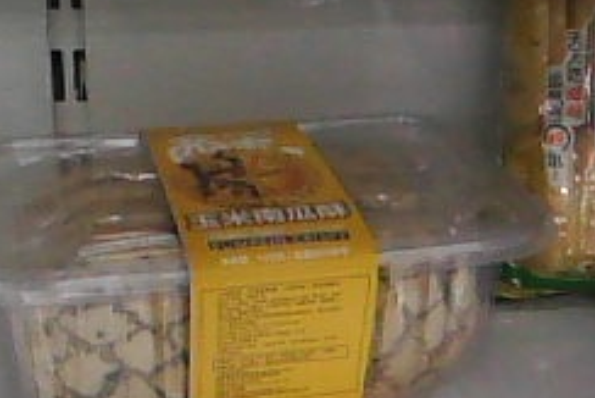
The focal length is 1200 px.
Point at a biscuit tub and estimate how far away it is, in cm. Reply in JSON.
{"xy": [96, 294], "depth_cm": 45.0}
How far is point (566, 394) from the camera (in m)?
0.53
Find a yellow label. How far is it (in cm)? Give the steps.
Position in the image: (281, 245)
Edge pixels: (191, 284), (377, 256)
Apparent size = √((377 − 191)² + (284 − 256)²) = 188 px
Actual size ≈ 7.4 cm
Distance from the camera = focal length × actual size / apparent size = 1200 × 7.4 / 188 = 47.2 cm
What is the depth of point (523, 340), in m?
0.57
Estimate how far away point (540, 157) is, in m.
0.61
